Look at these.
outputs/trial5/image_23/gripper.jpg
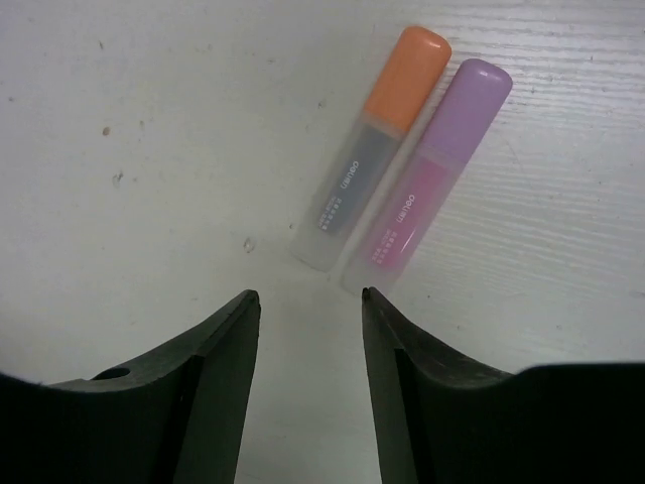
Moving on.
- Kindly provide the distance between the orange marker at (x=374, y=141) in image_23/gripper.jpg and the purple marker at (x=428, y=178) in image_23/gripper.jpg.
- 2.9 centimetres.
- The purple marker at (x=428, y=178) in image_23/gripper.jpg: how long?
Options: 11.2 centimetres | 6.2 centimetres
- 11.2 centimetres
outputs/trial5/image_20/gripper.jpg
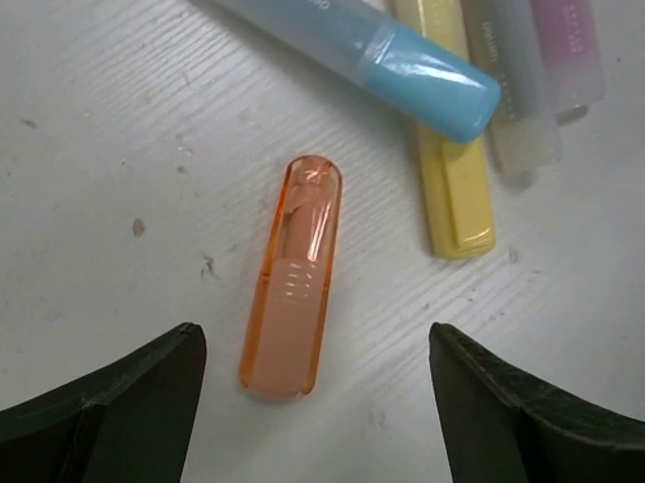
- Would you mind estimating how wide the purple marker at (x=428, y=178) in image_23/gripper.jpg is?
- 2.3 centimetres.
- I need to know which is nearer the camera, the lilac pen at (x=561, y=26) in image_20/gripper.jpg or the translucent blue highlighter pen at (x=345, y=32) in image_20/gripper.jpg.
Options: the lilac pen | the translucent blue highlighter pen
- the translucent blue highlighter pen
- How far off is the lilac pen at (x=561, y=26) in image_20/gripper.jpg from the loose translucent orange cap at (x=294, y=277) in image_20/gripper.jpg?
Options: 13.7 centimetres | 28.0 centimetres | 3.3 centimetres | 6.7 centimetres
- 13.7 centimetres
